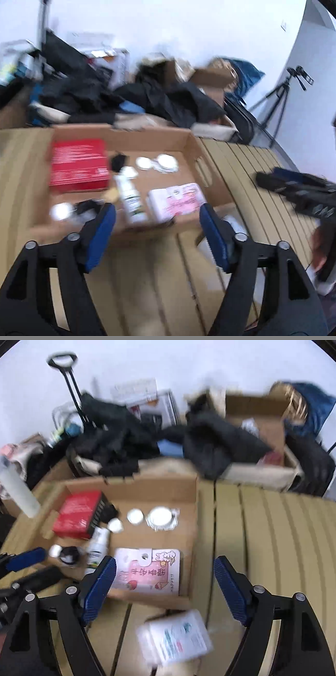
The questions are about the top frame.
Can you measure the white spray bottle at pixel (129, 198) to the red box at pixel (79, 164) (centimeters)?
roughly 10.7 centimeters
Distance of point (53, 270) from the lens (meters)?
Looks like 0.150 meters.
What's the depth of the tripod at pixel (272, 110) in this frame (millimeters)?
926 millimeters.
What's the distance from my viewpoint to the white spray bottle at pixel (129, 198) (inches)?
Depth: 9.8 inches.
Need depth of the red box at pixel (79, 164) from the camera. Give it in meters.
About 0.247 meters from the camera.
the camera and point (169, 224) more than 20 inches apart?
no
